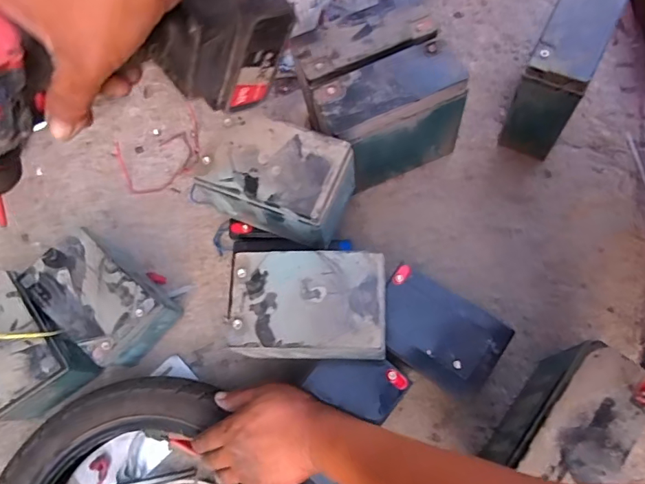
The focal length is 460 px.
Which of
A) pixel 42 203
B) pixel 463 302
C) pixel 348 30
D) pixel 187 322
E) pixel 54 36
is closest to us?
pixel 54 36

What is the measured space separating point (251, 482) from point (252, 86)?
37.8 cm

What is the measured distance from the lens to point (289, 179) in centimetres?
49.3

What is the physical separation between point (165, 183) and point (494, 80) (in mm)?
535

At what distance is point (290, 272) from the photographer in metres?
0.45

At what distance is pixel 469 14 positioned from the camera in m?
0.79

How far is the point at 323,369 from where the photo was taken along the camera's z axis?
0.52 meters

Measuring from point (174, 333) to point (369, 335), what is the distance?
0.33 metres

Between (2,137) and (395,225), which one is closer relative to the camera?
(2,137)

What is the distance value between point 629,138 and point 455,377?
49.5 centimetres

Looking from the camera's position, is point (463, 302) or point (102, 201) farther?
point (102, 201)

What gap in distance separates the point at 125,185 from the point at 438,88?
467 millimetres

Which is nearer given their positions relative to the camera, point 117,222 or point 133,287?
point 133,287

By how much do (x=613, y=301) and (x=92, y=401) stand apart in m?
0.67

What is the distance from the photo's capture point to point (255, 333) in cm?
43.8

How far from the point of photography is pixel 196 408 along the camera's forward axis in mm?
539

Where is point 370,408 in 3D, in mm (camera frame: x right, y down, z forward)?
(53, 183, 495)

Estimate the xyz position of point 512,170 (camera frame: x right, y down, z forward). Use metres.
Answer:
(0.284, -0.106, 0.680)

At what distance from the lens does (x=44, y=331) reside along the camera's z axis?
0.55 metres

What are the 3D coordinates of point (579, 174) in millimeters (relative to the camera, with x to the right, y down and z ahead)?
(381, -99, 671)

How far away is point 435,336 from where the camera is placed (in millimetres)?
506

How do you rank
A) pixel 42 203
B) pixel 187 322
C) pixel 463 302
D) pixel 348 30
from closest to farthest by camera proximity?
pixel 463 302, pixel 348 30, pixel 187 322, pixel 42 203

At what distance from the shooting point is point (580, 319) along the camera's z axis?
0.58 m
